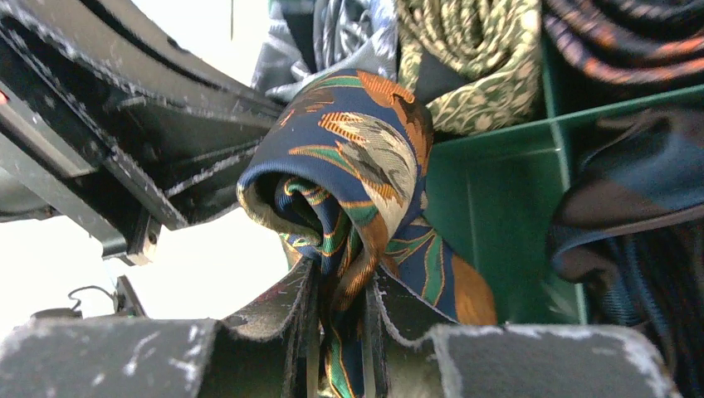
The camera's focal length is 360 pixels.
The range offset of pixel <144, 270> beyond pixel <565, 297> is 383 mm.
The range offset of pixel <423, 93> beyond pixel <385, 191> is 36 mm.
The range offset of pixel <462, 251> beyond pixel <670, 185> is 106 mm.
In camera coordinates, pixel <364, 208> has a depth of 97 mm.
